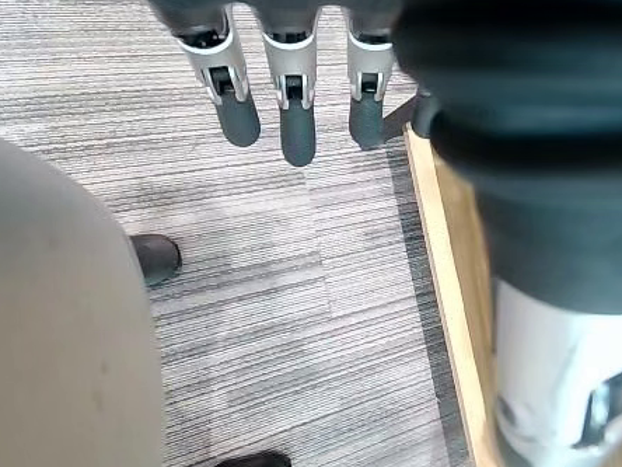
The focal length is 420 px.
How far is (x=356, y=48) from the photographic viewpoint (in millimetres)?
140

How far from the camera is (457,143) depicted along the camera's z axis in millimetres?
63

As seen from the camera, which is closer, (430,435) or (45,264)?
(45,264)

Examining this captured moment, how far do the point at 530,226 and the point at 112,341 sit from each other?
0.453 feet

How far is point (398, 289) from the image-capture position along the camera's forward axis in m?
0.632

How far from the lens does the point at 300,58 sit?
0.465 ft

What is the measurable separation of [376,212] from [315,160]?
0.391ft

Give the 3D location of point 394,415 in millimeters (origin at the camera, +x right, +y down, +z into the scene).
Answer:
(122, 264, 623)

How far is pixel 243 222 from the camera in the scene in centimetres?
56.5

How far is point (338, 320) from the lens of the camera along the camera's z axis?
602mm

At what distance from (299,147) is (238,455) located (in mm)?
501

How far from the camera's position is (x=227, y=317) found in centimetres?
55.7

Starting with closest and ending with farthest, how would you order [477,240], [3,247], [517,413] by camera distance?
[517,413] < [3,247] < [477,240]

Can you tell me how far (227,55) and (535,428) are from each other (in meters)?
0.127

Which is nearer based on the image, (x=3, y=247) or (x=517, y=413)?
(x=517, y=413)

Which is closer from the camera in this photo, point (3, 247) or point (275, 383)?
point (3, 247)

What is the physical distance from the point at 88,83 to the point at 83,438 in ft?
1.632

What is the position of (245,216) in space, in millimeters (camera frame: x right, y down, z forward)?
(-87, -23, 567)

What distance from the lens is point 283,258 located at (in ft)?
1.905

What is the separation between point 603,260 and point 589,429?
0.040 m

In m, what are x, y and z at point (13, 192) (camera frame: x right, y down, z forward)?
(-0.094, -0.013, 0.137)

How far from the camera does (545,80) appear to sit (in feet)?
0.156

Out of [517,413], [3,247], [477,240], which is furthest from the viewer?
[477,240]
